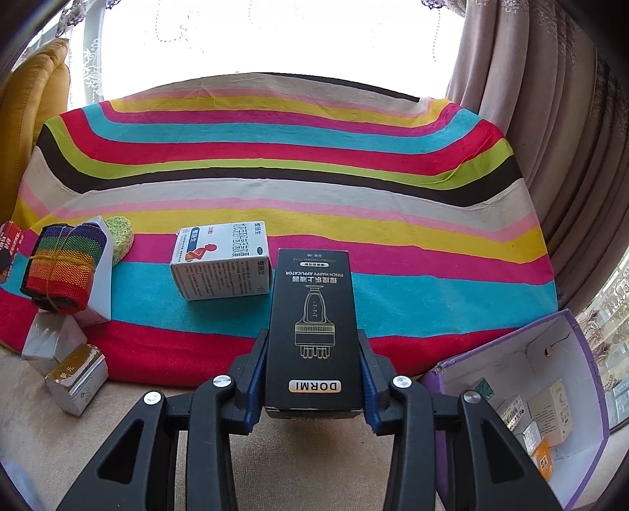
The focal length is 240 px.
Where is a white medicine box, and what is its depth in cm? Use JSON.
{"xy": [224, 263], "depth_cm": 14.6}
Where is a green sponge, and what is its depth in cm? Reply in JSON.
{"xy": [120, 238], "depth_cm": 18.2}
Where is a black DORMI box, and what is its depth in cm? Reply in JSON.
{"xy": [313, 326], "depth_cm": 9.4}
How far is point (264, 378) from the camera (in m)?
0.086
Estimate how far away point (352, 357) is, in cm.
8.6
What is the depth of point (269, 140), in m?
0.405
